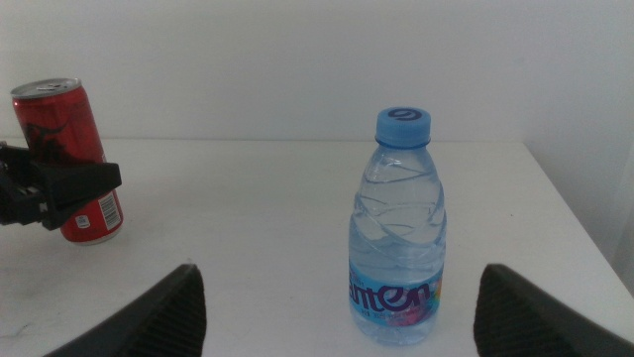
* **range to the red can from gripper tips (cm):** 34.4
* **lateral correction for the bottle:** right
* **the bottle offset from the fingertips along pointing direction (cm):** 13.8
